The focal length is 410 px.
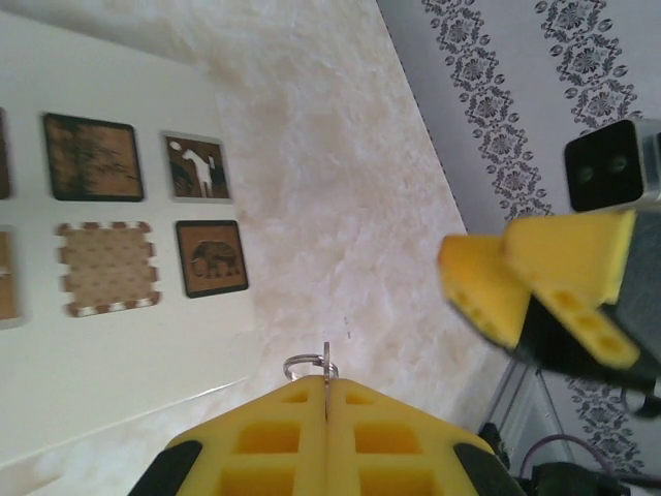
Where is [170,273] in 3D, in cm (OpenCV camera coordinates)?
(-7.3, 1.0, 19.4)

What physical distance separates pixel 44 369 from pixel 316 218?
27.6cm

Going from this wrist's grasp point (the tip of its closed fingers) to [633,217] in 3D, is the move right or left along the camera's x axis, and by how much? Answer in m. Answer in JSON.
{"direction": "right", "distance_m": 0.101}

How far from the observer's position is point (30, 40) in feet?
0.56

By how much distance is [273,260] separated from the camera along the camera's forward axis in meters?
0.35

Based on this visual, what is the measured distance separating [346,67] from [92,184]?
392 mm

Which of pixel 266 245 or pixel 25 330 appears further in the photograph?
pixel 266 245

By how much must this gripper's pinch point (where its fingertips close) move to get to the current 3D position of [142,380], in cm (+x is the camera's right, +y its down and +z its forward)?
(-7.9, 2.2, 8.1)

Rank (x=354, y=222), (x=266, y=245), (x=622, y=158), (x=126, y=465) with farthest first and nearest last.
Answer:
(x=354, y=222)
(x=266, y=245)
(x=126, y=465)
(x=622, y=158)

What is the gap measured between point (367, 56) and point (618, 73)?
0.32 metres

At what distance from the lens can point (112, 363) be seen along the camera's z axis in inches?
6.60

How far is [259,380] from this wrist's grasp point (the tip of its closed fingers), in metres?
0.23

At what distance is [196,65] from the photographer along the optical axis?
1.105 ft

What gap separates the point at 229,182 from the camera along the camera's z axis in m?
0.23

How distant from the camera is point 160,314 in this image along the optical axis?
18.6 centimetres

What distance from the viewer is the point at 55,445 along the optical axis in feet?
0.49

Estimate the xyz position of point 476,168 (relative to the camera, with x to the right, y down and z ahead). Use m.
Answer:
(0.244, -0.131, 0.647)

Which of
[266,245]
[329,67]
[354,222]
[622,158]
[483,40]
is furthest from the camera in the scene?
[483,40]

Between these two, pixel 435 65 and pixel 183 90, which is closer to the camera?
pixel 183 90

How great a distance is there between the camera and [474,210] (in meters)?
0.67

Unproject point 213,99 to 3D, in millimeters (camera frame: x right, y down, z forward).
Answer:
(-64, -87, 233)

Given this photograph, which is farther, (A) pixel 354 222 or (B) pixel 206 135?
(A) pixel 354 222

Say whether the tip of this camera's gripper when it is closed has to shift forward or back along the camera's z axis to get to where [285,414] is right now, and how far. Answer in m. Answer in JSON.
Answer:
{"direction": "back", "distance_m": 0.021}

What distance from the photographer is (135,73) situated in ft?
0.66

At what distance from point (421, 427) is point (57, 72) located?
0.20 m

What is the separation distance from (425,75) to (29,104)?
597 mm

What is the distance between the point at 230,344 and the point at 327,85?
34.7cm
